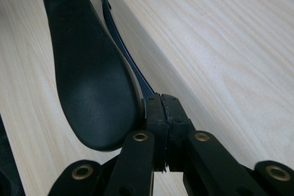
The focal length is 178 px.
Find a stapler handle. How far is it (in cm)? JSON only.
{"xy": [91, 82], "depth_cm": 8.5}
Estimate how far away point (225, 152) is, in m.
0.06
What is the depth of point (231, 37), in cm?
18.8
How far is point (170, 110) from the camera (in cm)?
8.8
